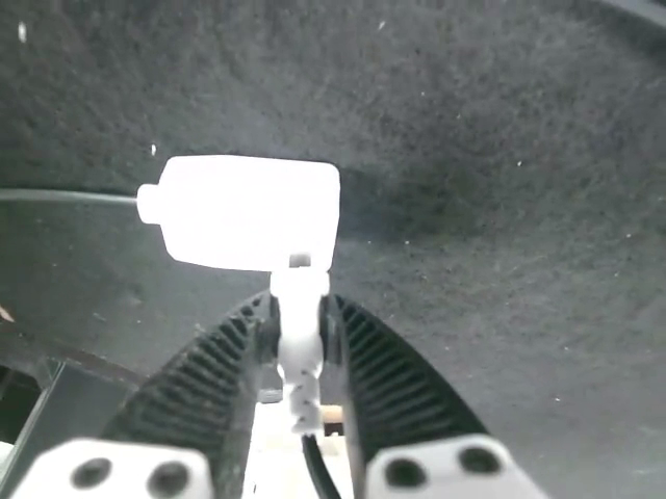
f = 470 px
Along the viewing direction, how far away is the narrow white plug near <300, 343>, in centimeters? 12.6 centimeters from the camera.
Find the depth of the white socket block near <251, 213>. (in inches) Roughly 5.1 inches from the viewpoint.
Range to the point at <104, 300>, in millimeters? Its depth is about 191 millimeters.
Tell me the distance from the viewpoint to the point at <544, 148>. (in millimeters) Approximately 123 millimeters.
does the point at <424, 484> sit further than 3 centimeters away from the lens yes
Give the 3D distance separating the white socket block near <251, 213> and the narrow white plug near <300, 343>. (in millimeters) Around 38 millimeters.
